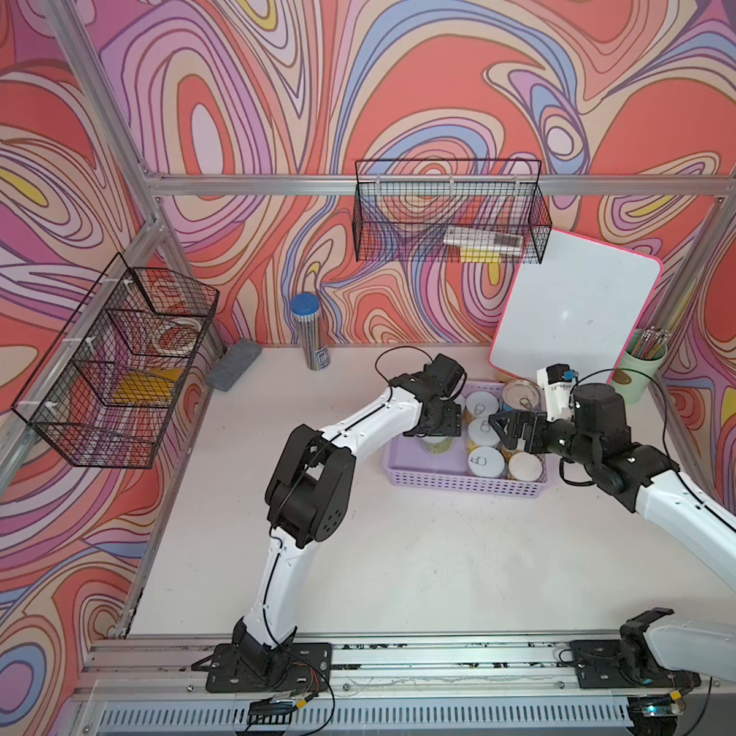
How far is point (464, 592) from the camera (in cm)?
83.3
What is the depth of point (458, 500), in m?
0.943
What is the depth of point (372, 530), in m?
0.910
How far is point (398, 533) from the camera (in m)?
0.909
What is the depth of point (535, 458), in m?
0.926
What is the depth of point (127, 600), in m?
0.872
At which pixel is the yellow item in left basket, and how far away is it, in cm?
(143, 387), 72.8 cm
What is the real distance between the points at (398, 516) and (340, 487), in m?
0.416
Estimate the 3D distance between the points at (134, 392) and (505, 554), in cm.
73.4
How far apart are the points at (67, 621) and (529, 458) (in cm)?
85.7
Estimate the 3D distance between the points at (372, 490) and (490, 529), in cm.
25.8
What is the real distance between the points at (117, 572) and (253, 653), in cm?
38.9
